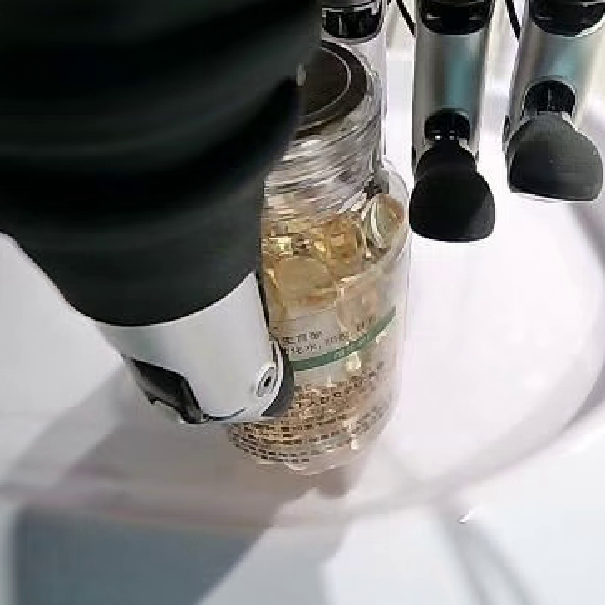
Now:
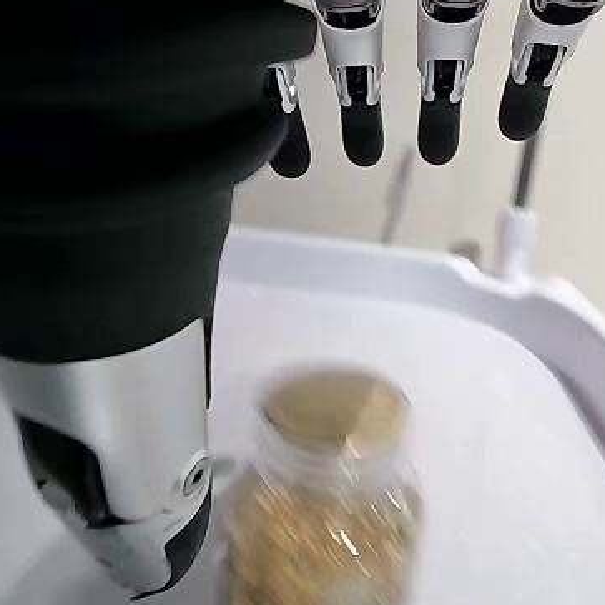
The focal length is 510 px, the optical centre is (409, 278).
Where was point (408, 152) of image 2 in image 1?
out of view
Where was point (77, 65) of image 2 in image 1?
on the gripper
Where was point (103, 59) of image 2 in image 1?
on the gripper
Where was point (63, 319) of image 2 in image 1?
on the gripper
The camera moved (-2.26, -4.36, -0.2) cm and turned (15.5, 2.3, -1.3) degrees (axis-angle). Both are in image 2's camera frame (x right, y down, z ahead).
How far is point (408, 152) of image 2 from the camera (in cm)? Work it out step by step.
Match in image 1: out of view, so can't triangulate
Estimated depth ≈ 63.3 cm
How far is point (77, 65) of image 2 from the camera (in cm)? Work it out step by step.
Match in image 1: it moves with the camera, so can't triangulate
Estimated depth ≈ 4.0 cm
